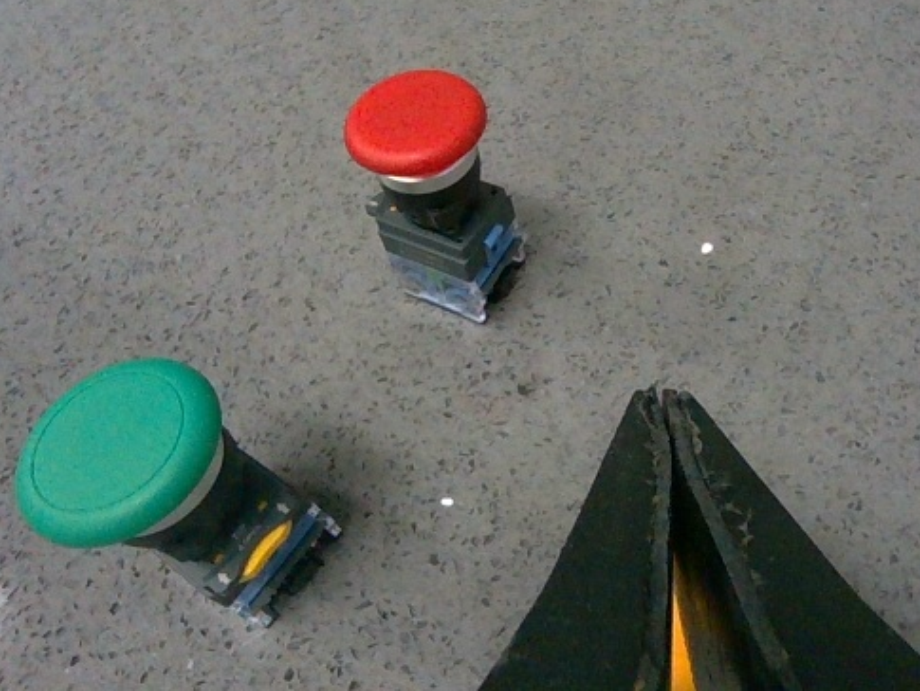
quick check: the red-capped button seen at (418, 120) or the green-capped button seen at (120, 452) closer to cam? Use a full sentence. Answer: Comparing the red-capped button seen at (418, 120) with the green-capped button seen at (120, 452), the nearer to the camera is the green-capped button.
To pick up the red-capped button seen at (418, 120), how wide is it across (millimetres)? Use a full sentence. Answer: The red-capped button seen at (418, 120) measures 38 millimetres across.
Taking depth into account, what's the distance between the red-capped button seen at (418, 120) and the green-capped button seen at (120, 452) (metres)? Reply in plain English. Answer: Straight-line distance, the red-capped button seen at (418, 120) to the green-capped button seen at (120, 452): 0.106 metres.
